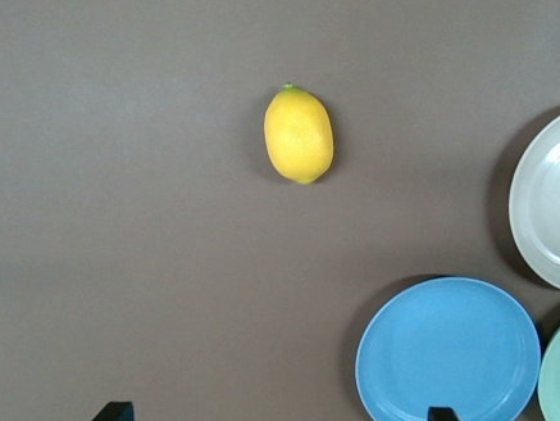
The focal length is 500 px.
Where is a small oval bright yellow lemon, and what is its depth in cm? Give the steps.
Position in the image: (296, 122)
Opposite edges: (291, 84), (305, 183)
Size in pixels = √((305 − 291)² + (183 − 84)²) = 100 px
Real size ≈ 9.2 cm
Distance from the camera = focal length × real size ÷ size in pixels = 500 × 9.2 ÷ 100 = 46.0 cm
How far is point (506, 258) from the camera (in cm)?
52.4
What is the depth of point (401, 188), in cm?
50.8
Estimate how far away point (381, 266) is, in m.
0.524
